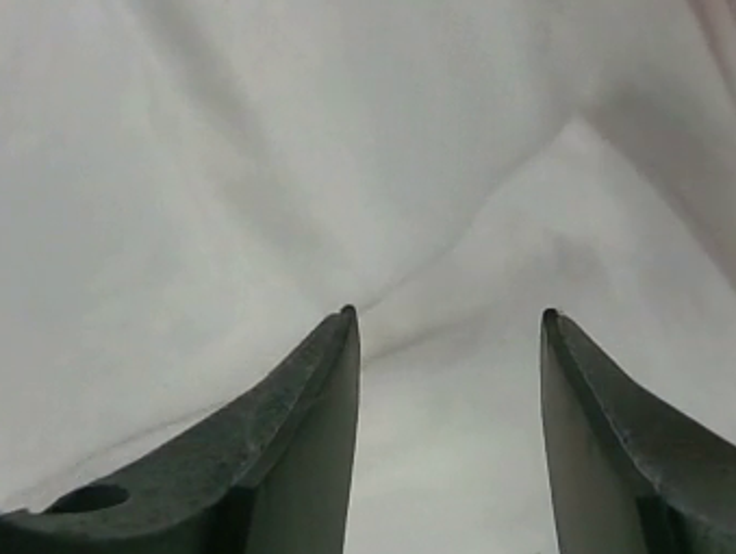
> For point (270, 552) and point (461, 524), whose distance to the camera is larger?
point (461, 524)
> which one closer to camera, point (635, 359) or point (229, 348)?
point (635, 359)
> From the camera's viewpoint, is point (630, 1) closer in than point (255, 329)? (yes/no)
yes
